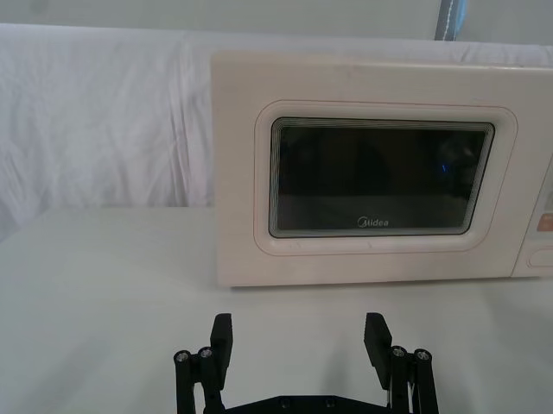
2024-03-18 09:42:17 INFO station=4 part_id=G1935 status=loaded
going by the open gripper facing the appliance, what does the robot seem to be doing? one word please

reaching

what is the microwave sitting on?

the microwave is on a white tabletop.

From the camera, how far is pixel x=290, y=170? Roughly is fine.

Approx. 335 millimeters

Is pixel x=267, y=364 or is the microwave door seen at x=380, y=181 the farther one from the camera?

The microwave door seen at x=380, y=181

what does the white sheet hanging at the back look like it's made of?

it looks like it's made of wrinkled fabric.

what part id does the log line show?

part id G1935

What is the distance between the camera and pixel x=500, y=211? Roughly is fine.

Approx. 378 millimeters

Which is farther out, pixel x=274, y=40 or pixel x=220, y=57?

Pixel x=274, y=40

